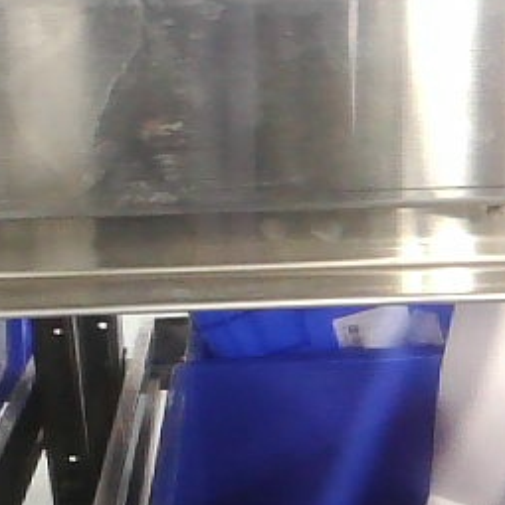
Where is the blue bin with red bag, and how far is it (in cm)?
(244, 444), 90.7 cm
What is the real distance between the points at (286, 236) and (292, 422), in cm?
61.6
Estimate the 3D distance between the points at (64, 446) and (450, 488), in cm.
58.3
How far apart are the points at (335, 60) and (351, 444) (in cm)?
69.5
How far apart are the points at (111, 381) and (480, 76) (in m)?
1.06
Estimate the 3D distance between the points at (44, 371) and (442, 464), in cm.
56.3
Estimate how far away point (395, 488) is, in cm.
92.4
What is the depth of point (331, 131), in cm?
27.7
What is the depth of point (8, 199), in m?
0.28
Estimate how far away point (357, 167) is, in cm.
27.8
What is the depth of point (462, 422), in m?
0.88
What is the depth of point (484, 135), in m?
0.28
